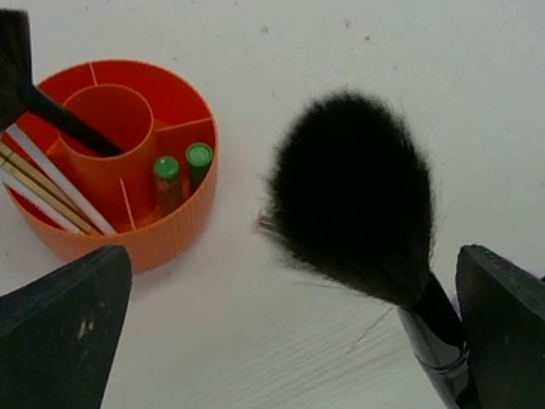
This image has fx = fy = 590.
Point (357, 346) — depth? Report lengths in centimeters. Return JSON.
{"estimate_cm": 45.9}

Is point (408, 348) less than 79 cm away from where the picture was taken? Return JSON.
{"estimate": true}

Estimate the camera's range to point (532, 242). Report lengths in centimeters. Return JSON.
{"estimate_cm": 51.3}

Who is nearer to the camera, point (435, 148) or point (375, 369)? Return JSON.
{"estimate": "point (375, 369)"}

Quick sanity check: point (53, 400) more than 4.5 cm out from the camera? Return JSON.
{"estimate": true}

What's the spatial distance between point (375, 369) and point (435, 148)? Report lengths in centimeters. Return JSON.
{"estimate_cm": 22.2}

